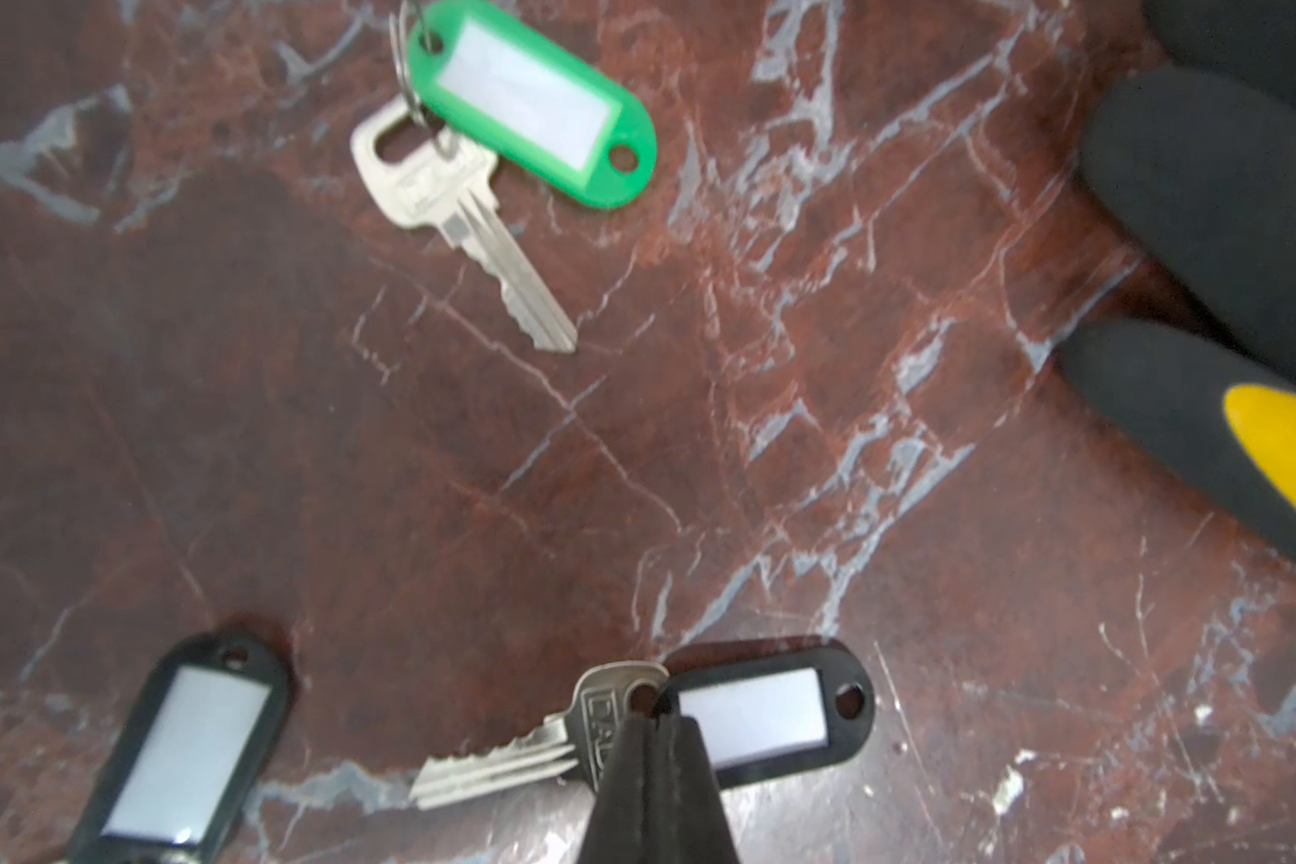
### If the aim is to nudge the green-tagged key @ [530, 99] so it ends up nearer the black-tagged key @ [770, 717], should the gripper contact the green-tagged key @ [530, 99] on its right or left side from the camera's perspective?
left

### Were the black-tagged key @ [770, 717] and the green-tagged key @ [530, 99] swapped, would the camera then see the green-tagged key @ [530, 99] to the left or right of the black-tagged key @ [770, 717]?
right

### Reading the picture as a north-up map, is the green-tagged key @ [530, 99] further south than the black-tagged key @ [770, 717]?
no

